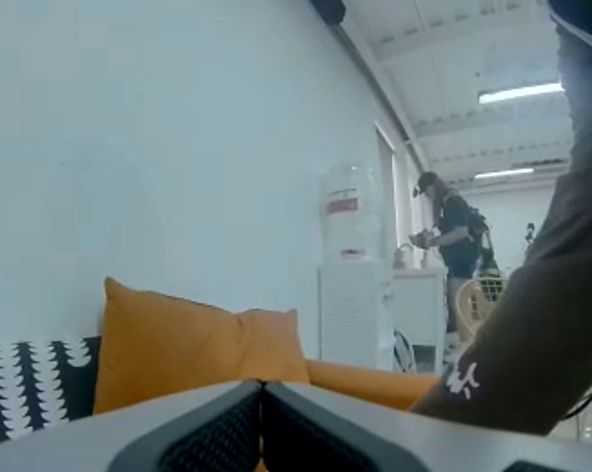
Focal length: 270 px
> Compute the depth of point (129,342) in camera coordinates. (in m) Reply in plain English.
0.44 meters, roughly.
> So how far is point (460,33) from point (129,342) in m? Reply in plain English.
Straight line: 2.98 meters.
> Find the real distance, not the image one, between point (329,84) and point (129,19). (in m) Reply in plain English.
Roughly 1.41 meters.
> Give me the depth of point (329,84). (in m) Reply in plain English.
1.77 meters, roughly.
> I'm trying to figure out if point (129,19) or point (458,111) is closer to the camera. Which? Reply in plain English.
Point (129,19) is nearer.
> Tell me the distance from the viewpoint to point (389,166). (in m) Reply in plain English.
The camera is 3.70 meters from point (389,166).
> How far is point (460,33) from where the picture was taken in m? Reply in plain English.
Somewhere near 1.92 meters.
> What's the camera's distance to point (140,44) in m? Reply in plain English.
Estimated at 0.65 meters.
